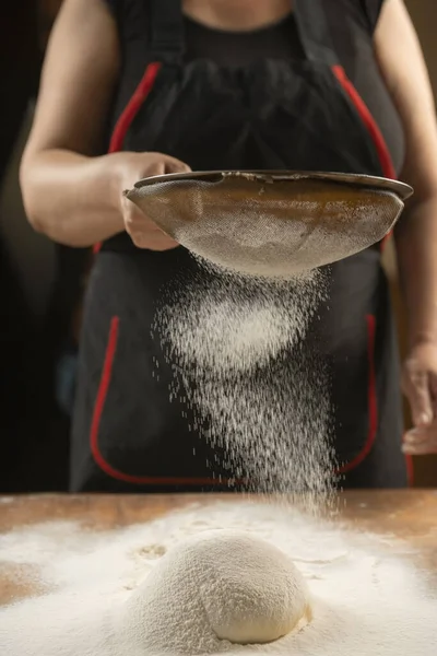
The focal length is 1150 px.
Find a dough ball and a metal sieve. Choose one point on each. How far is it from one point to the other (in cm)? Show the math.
Dough ball: pixel (215, 596), depth ≈ 91.3 cm
Metal sieve: pixel (272, 217), depth ≈ 92.7 cm
Offset across the image ≈ 30.5 cm
Depth offset = 92.7 − 91.3 = 1.4 cm
Straight-line distance = √(offset across the image² + depth offset²) = √(30.5² + 1.4²) = 30.5 cm
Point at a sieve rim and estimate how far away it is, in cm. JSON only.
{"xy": [283, 176], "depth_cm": 89.4}
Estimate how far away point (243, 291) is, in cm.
122.8
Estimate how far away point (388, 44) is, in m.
1.33
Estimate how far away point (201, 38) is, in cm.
128.6
